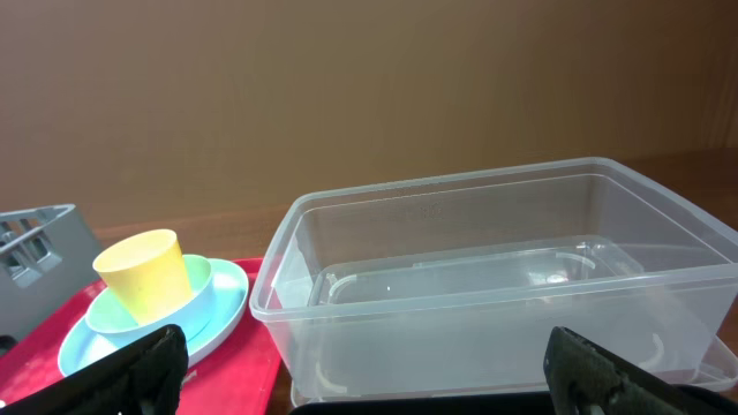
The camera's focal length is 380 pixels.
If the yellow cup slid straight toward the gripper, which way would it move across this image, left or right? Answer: right
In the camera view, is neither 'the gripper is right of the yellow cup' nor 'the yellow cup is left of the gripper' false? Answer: yes
